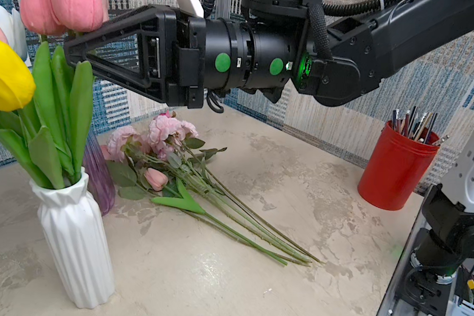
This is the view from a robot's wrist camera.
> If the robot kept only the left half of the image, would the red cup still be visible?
No.
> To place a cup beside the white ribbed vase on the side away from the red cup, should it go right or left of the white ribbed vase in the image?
Left.
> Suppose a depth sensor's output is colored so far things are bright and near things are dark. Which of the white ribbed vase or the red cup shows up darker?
The white ribbed vase.
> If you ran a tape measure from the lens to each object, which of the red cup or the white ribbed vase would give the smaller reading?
The white ribbed vase.
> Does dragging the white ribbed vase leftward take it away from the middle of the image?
Yes.
